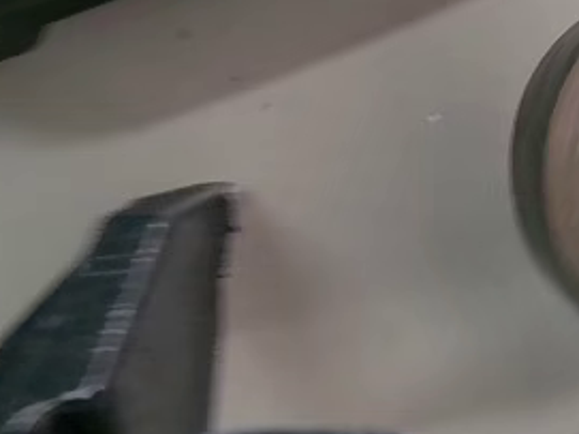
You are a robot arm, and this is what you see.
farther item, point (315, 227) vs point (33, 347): point (315, 227)
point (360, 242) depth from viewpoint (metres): 0.110
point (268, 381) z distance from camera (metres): 0.108
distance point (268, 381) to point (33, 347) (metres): 0.043
